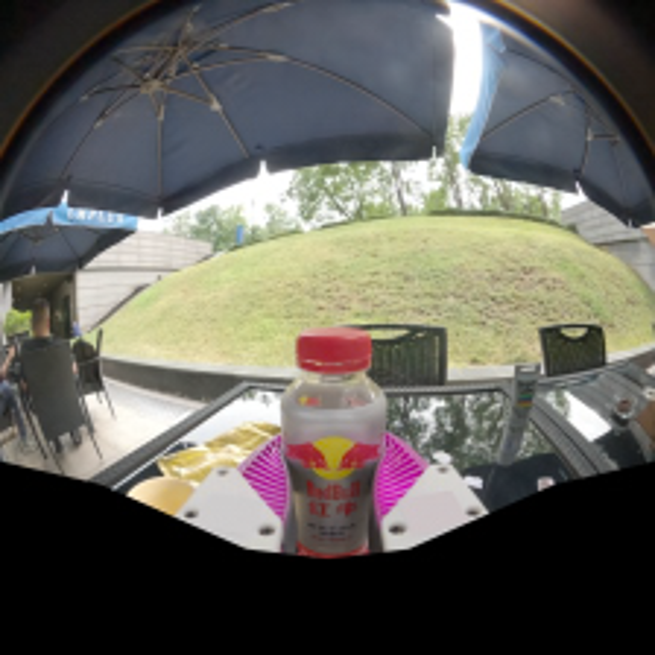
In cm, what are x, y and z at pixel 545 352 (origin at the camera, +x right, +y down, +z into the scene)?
(78.6, 9.2, 66.2)

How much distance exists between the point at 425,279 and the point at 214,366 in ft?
9.812

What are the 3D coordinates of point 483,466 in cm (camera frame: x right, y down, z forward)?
(23.9, 21.4, 29.1)

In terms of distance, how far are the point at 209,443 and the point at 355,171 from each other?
16.471 feet

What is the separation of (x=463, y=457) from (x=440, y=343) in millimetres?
561

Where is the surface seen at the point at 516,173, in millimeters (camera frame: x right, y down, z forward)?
(1405, -1143, 1218)

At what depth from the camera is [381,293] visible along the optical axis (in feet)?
11.258

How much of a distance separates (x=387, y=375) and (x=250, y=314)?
10.399 ft

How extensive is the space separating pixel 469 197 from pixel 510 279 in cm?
172.6

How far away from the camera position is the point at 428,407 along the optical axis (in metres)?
0.531

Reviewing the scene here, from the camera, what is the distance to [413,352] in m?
0.862

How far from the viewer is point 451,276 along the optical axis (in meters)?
3.390

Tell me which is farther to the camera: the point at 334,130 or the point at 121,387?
the point at 121,387

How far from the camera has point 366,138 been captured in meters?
1.398

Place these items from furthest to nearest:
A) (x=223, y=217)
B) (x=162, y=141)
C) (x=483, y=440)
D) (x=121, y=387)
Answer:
1. (x=223, y=217)
2. (x=121, y=387)
3. (x=162, y=141)
4. (x=483, y=440)

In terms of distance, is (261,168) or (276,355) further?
(276,355)

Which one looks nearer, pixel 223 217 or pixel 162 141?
pixel 162 141

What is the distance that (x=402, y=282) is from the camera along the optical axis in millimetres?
3509

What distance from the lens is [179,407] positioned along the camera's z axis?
2218 mm

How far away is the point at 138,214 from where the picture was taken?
1755 mm

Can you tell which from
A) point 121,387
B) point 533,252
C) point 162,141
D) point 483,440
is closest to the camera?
point 483,440

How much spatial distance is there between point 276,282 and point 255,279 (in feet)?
1.522

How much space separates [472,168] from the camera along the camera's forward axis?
129.9cm
